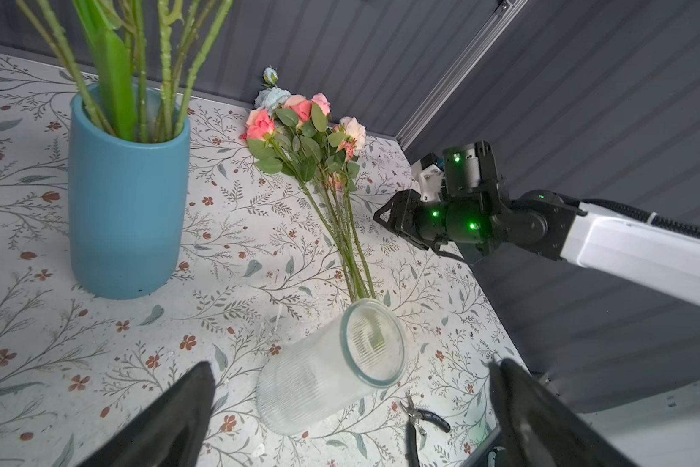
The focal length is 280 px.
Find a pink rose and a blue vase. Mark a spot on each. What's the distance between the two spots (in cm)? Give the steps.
Pink rose: pixel (259, 122), depth ≈ 55.1 cm
Blue vase: pixel (126, 178), depth ≈ 21.0 cm
Offset in the image plane ≈ 14.2 cm
Depth offset = 55.1 - 21.0 = 34.1 cm
Straight-line distance = sqrt(offset in the image plane^2 + depth offset^2) = sqrt(14.2^2 + 34.1^2) = 36.9 cm
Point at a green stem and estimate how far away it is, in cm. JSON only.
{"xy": [143, 80], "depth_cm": 22.3}
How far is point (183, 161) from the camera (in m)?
0.238
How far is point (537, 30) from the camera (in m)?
0.679
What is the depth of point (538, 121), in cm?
67.6
